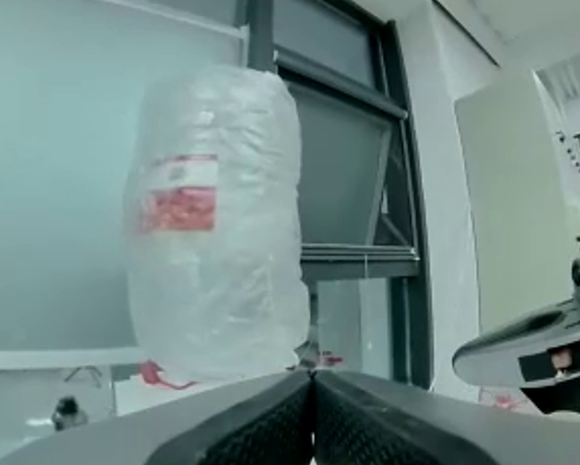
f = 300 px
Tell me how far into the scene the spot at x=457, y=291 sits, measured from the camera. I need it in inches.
54.9
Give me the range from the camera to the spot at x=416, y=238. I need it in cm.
157.6
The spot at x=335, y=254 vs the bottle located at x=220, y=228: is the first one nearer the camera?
No.
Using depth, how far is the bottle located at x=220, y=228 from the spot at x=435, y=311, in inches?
57.7
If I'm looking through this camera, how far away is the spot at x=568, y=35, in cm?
179.8
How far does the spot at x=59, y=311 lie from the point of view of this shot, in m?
0.778
